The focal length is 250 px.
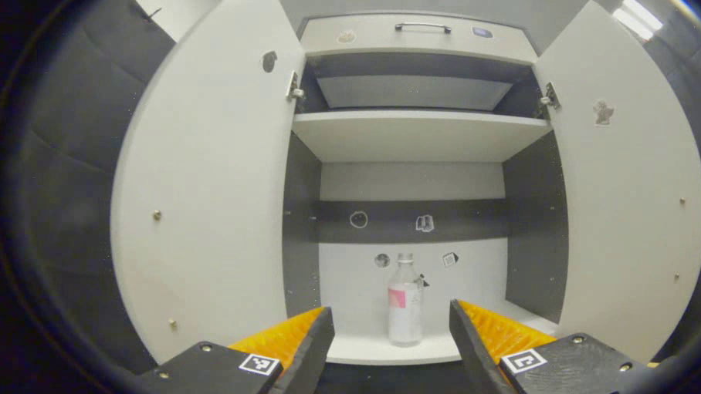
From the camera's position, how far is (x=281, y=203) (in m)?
0.38

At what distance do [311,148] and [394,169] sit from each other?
0.779 ft

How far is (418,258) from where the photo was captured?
0.62 m

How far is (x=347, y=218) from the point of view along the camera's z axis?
25.99 inches

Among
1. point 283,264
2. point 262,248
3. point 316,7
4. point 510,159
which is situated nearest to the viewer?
point 262,248

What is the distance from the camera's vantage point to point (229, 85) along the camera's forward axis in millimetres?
224

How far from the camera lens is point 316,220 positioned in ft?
2.07

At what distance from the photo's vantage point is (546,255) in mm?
375

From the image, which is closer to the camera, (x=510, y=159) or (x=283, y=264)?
(x=283, y=264)

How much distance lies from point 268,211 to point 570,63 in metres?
0.58

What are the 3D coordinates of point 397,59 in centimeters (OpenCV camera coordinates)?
(9.1, -33.3, 44.4)

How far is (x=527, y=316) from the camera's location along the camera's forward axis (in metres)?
0.40

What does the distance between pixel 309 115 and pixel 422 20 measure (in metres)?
0.37

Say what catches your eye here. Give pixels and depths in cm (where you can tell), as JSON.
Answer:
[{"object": "clear bottle", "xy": [404, 302]}, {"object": "handle", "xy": [422, 26], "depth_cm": 40.5}]

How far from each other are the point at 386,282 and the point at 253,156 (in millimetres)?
501

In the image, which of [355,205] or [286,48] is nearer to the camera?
[286,48]

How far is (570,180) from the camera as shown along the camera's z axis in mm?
304

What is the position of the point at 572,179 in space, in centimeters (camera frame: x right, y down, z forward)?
(38.1, -2.8, 29.7)
